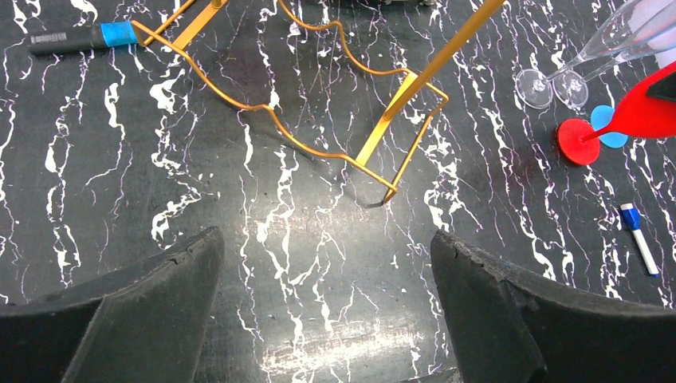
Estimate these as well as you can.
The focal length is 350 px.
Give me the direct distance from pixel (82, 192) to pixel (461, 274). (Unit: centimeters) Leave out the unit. 38.0
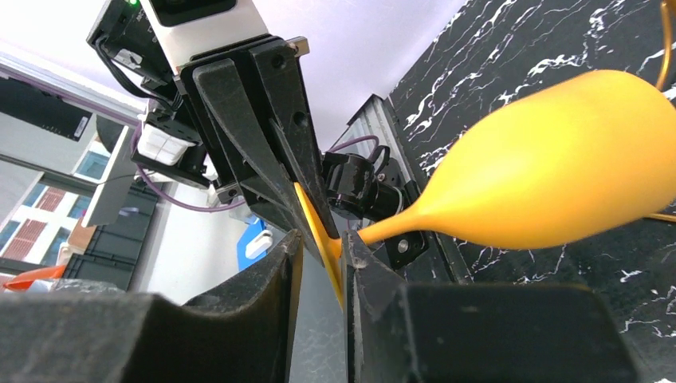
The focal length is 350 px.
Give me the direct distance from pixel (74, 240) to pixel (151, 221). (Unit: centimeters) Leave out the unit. 47.7
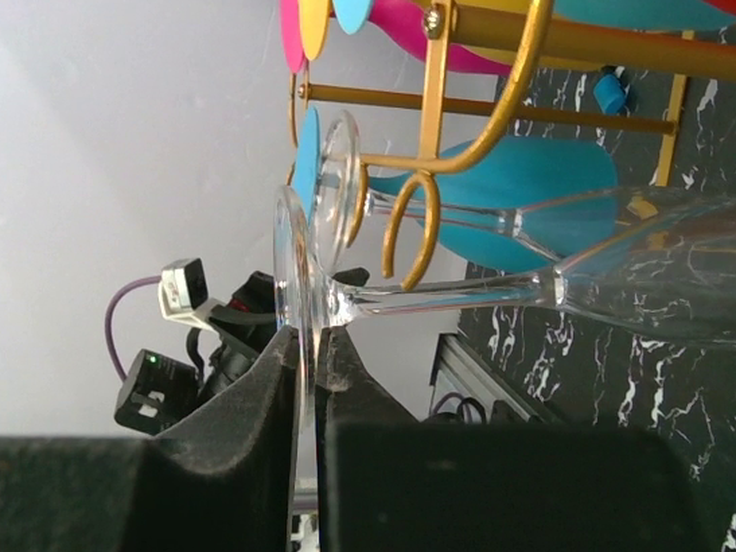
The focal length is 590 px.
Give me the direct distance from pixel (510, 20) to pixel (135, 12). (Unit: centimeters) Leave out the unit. 71.0
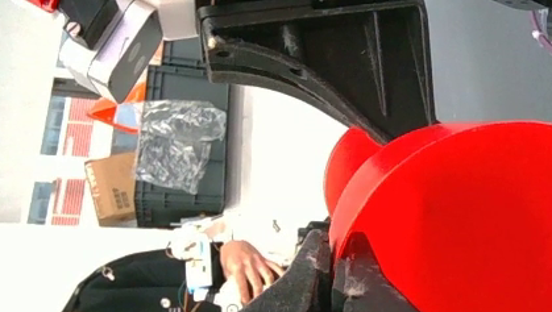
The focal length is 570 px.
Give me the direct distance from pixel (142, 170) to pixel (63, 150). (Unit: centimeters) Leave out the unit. 57.1
